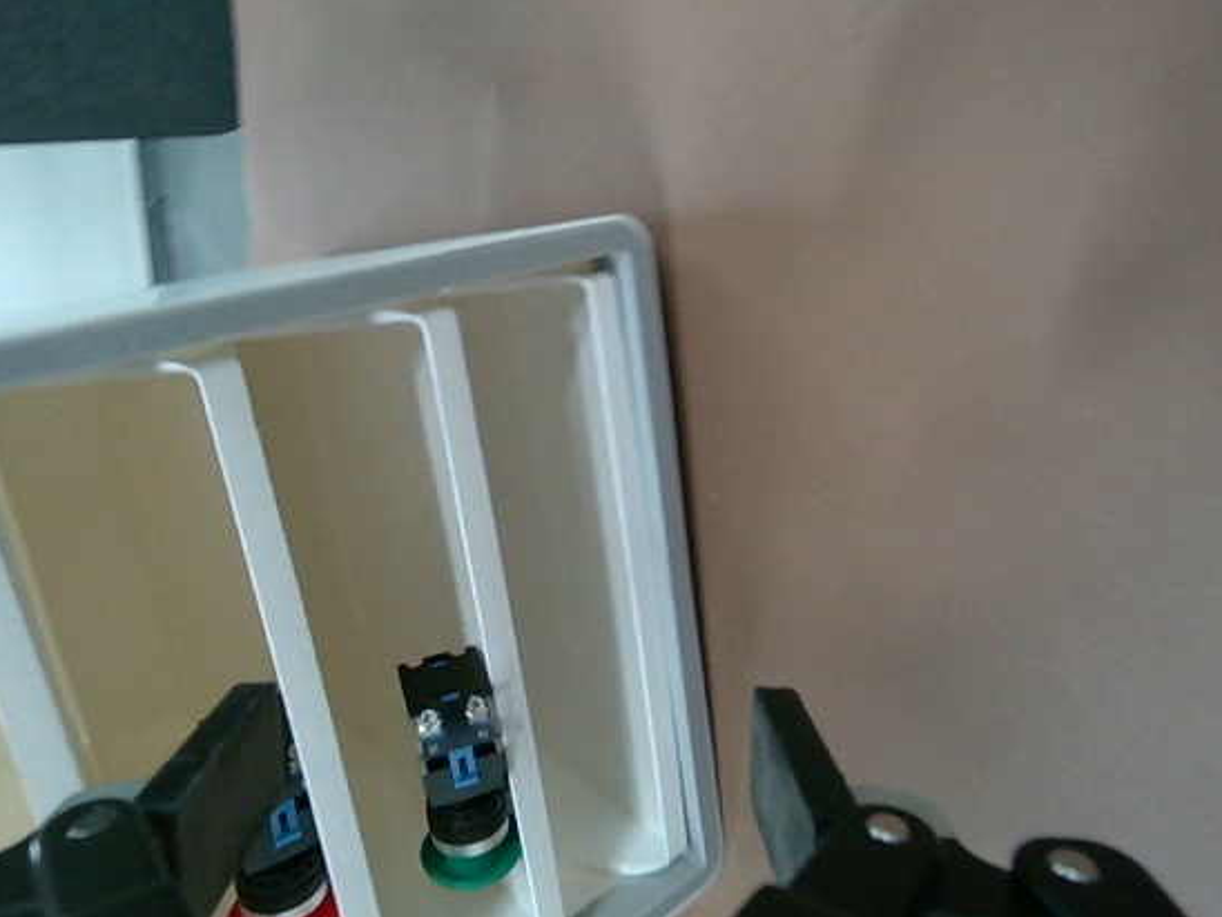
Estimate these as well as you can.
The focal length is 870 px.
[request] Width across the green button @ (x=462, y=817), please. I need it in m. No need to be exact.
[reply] I'd say 0.03 m.
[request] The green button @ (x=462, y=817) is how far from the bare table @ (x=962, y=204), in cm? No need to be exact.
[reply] 25 cm or so.
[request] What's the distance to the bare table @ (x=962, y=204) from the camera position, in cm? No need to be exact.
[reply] It's about 22 cm away.
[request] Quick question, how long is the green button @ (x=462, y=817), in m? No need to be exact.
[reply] It comes to about 0.08 m.
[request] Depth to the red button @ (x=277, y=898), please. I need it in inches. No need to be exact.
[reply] Estimated at 11 in.
